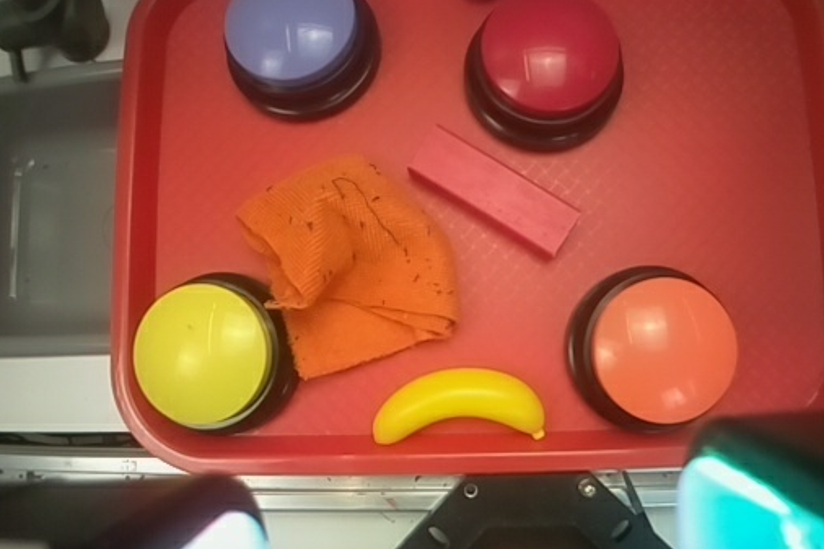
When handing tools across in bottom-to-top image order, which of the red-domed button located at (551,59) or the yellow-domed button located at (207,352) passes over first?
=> The yellow-domed button
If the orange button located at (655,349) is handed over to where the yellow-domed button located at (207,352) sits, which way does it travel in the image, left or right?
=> Left
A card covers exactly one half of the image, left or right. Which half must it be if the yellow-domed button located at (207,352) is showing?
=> Right
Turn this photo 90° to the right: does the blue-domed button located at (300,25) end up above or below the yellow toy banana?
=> Above
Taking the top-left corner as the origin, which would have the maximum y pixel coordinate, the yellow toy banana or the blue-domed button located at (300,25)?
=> The yellow toy banana
